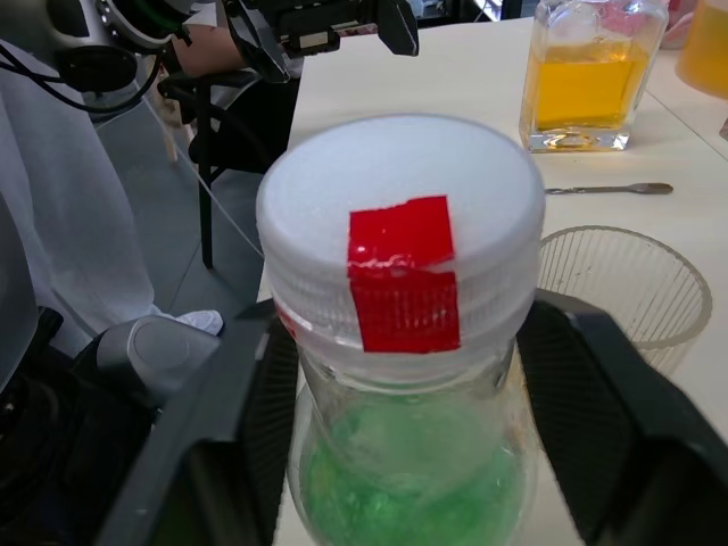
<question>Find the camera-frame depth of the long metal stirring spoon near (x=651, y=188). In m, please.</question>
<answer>0.363 m</answer>
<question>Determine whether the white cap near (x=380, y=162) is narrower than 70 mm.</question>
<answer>yep</answer>
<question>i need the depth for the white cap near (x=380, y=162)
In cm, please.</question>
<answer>7.2 cm</answer>
